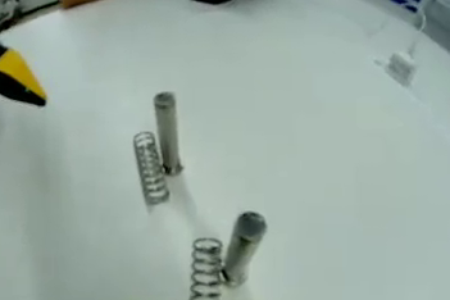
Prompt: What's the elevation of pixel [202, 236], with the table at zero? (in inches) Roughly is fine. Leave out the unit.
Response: 0

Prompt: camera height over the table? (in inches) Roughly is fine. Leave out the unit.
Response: 6

